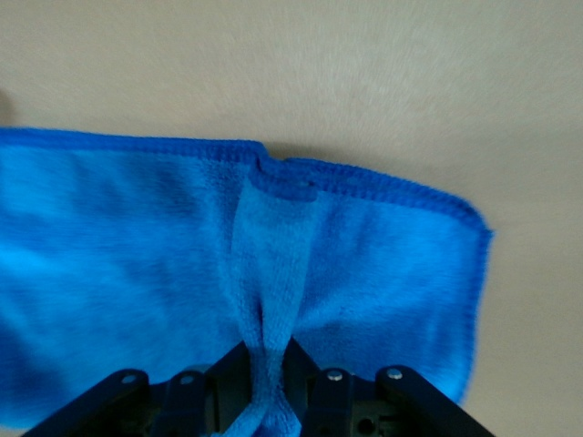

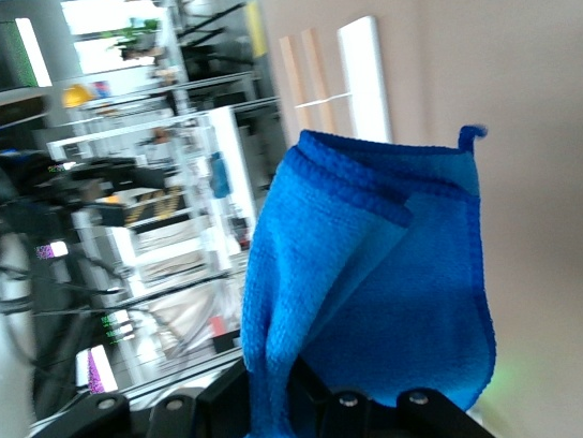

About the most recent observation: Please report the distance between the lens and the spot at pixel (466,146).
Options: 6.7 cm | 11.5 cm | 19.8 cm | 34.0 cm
19.8 cm
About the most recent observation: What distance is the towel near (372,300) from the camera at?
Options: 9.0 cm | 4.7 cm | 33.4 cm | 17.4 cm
17.4 cm
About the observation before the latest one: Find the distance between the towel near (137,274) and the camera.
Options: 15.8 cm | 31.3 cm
15.8 cm
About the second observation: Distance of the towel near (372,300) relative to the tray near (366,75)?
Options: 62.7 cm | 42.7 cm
62.7 cm
